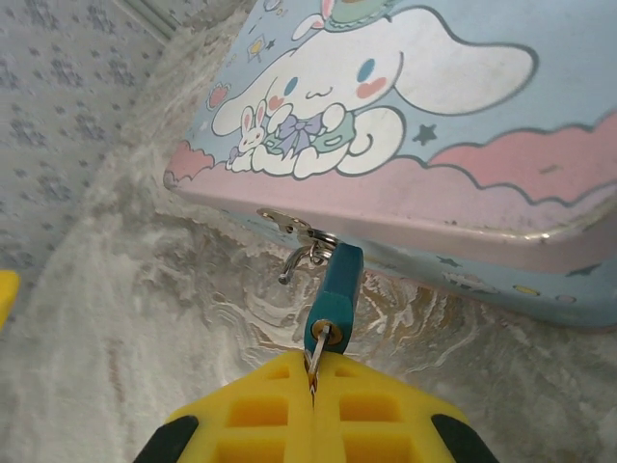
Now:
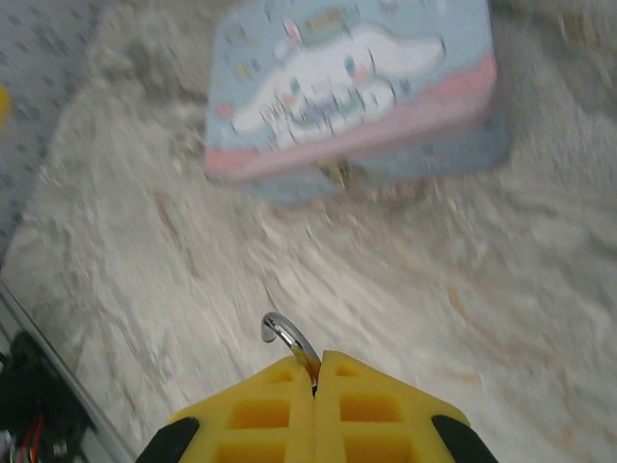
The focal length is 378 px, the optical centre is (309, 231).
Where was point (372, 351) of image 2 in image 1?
out of view
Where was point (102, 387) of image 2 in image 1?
out of view
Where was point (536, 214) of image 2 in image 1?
out of view
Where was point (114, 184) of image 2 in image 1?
[74, 332]
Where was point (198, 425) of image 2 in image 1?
on the gripper
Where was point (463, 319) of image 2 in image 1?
out of view
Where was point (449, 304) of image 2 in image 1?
out of view
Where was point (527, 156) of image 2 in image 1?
out of view
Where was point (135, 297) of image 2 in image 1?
out of view
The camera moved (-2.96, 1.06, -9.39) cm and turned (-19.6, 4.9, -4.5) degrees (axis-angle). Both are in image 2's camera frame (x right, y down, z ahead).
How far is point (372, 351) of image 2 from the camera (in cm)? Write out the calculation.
Same point in image 1: out of view, so can't triangulate
Estimated depth ≈ 23.4 cm
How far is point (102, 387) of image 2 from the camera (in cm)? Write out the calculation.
Same point in image 1: out of view, so can't triangulate
Estimated depth ≈ 37.4 cm
